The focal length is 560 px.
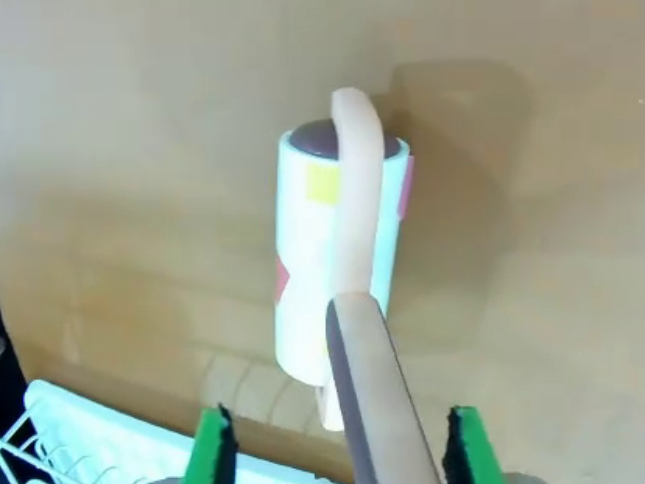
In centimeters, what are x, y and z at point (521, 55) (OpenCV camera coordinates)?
(7.0, -6.8, 18.8)

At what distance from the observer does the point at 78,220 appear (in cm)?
31.7

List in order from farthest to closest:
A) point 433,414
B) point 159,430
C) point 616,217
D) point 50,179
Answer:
1. point 159,430
2. point 50,179
3. point 433,414
4. point 616,217

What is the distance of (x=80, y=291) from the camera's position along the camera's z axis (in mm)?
348

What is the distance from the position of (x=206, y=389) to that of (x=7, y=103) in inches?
8.54

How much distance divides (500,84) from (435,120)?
2.9 cm

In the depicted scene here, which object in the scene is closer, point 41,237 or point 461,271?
point 461,271

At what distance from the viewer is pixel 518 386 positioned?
25.2 cm

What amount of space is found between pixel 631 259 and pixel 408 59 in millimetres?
119

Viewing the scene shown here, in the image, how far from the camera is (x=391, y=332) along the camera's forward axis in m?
0.266

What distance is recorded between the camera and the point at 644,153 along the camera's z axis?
0.603 feet

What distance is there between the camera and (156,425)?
38.5 centimetres

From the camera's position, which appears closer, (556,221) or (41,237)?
(556,221)

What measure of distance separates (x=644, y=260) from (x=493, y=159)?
0.074 meters

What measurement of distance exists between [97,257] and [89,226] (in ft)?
0.068

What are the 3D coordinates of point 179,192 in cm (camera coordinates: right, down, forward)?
(-7.1, -2.5, 27.7)

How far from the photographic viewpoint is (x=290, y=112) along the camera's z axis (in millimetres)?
234

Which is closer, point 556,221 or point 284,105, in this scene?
point 556,221

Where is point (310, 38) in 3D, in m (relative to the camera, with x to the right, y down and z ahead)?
(-0.006, -0.082, 0.216)

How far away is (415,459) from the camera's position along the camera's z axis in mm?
113

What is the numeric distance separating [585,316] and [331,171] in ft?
0.429

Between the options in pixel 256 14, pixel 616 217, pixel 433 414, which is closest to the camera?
pixel 616 217

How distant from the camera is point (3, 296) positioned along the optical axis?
39.1cm
